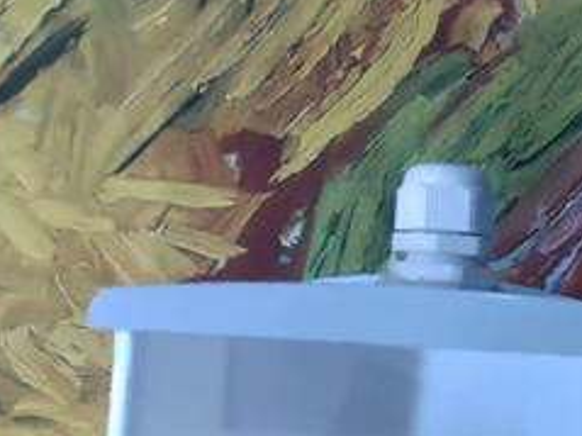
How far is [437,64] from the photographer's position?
46.2 cm

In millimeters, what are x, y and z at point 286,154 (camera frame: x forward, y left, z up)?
(471, 2, 26)

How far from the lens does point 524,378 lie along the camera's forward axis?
343mm

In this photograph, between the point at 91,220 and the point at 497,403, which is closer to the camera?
the point at 497,403

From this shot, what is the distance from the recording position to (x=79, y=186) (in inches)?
19.19

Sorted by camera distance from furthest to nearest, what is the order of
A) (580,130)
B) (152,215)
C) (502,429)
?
1. (152,215)
2. (580,130)
3. (502,429)

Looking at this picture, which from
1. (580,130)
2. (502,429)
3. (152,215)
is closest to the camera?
(502,429)

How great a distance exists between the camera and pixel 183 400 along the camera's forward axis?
0.326m

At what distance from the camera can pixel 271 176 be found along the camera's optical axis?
18.58 inches

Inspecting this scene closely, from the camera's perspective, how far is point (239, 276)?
471 mm

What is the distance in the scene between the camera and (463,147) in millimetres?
457

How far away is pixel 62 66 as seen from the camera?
1.614ft

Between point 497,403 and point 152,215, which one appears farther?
point 152,215

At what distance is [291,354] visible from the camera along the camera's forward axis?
14.19 inches

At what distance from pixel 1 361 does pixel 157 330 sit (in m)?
0.221

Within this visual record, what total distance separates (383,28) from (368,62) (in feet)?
0.051

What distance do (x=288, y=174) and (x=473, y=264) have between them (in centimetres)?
18.6

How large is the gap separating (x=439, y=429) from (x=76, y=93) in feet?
0.749

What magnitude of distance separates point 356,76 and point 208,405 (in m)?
0.175

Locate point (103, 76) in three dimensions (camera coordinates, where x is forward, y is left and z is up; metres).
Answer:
(0.488, 0.077, 0.058)

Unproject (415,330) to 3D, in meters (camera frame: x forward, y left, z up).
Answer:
(0.273, -0.030, -0.028)

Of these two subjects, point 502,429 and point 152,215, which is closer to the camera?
point 502,429
